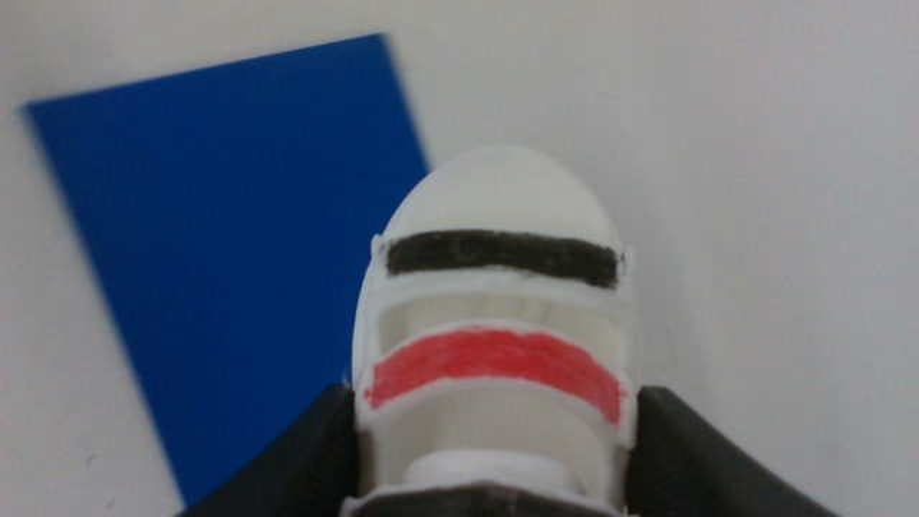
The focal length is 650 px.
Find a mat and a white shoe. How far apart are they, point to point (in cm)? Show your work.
Mat: pixel (216, 246), depth ≈ 18.9 cm
White shoe: pixel (494, 331), depth ≈ 10.4 cm
Offset in the image plane ≈ 7.8 cm
Depth offset = 18.9 - 10.4 = 8.5 cm
Total distance = √(offset in the image plane² + depth offset²) = √(7.8² + 8.5²) = 11.5 cm
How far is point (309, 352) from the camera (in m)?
0.198
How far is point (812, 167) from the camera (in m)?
0.277
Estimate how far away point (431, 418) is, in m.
0.100
